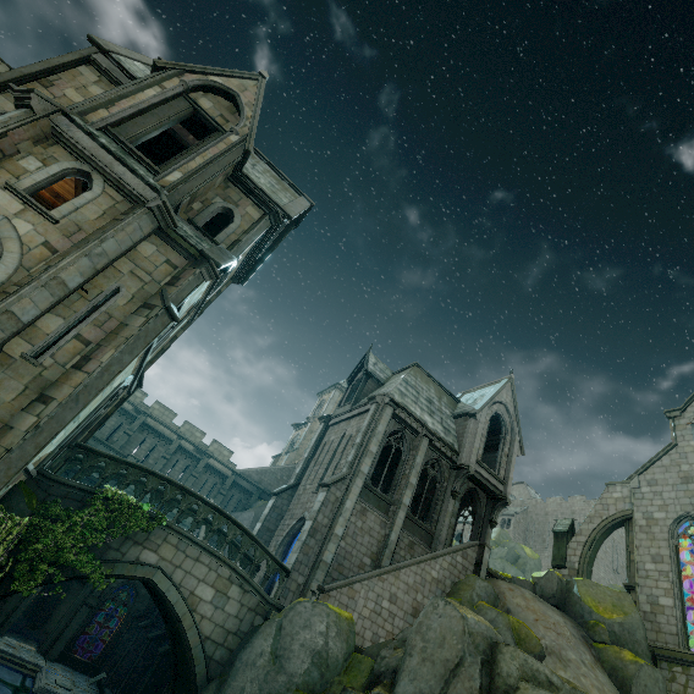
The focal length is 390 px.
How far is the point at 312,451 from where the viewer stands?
90.9 ft

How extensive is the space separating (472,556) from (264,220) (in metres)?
20.0

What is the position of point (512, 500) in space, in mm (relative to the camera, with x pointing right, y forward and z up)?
(26195, 60377, -24254)

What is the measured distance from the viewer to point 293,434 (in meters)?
49.9

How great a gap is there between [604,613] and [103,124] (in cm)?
2962

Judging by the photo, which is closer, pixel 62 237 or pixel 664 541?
pixel 62 237

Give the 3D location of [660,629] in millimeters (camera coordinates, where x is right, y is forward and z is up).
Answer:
(15856, 18984, -14313)

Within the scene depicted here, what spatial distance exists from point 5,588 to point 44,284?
8.27 m

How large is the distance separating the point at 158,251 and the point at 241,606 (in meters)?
12.5

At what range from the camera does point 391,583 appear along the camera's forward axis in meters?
17.6

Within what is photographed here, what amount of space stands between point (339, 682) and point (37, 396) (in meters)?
11.6

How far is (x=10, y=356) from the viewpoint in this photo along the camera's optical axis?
10.1 meters

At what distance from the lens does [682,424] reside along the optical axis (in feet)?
80.7

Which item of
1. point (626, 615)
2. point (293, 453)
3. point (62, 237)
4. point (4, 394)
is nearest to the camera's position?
point (4, 394)

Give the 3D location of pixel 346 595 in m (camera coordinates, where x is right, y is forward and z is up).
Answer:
(0.01, 16.26, -10.43)

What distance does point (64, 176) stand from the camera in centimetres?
1206

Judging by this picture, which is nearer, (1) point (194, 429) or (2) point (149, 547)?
(2) point (149, 547)

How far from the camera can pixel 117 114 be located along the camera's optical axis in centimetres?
1356

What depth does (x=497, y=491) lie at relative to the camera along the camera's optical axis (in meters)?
25.8

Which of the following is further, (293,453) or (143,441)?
(293,453)

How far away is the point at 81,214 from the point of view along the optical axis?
11.8 m

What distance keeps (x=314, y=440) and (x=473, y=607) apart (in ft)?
47.3

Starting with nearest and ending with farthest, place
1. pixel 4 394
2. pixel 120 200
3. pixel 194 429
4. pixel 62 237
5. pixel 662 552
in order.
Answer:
pixel 4 394 → pixel 62 237 → pixel 120 200 → pixel 662 552 → pixel 194 429
